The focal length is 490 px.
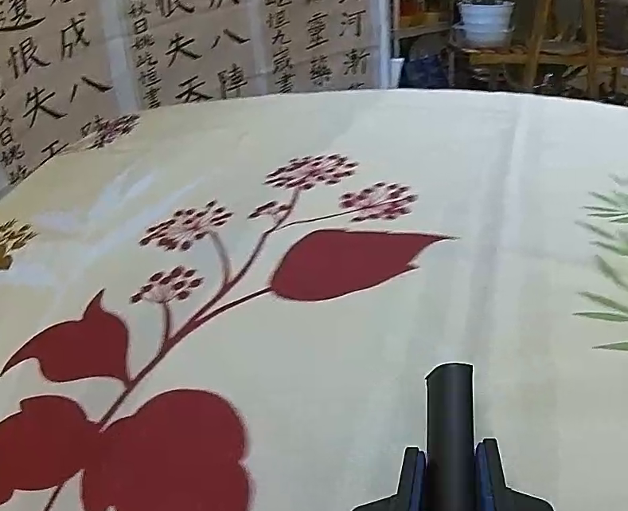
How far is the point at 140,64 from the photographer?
2.881ft

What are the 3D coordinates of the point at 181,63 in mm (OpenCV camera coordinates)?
(-289, -392, 925)

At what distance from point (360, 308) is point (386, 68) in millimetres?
1129

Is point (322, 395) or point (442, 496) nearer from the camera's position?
point (442, 496)

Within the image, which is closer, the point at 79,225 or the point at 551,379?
the point at 551,379

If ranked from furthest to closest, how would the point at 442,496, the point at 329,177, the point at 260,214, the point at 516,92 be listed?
the point at 516,92 → the point at 329,177 → the point at 260,214 → the point at 442,496

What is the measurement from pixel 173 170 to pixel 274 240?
15.7cm

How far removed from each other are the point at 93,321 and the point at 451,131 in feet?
0.891

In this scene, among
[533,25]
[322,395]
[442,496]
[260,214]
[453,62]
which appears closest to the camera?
[442,496]

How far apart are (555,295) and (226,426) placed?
139 mm

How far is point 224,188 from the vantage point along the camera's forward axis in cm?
31.8

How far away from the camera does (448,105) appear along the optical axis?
40.0 centimetres

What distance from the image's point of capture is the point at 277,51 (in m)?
1.031

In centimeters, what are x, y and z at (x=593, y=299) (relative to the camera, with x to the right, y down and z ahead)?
(11.4, 1.6, 17.7)

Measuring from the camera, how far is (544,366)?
0.503ft

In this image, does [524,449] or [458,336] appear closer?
[524,449]

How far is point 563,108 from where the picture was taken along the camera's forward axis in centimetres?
38.0

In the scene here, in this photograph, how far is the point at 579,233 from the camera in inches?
8.53

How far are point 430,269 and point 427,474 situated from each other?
0.372 ft

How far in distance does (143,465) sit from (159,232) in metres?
0.159

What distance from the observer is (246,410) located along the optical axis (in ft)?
0.533

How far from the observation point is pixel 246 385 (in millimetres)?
172

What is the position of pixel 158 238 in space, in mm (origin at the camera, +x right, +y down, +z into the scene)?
(-91, -12, 277)
